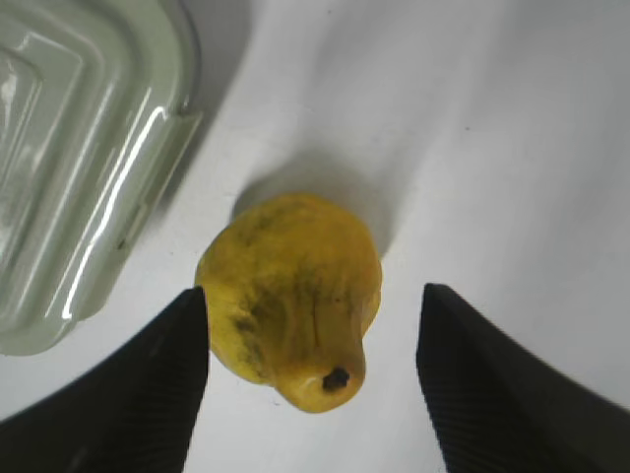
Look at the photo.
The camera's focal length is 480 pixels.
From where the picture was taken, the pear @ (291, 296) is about 0.148 m away.
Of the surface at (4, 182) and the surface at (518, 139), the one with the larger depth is the surface at (518, 139).
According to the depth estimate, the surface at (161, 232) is 0.219 m from the camera.
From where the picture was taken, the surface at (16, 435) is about 0.063 m away.
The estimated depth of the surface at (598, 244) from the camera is 0.201 m.
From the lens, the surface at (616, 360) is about 0.219 m away.
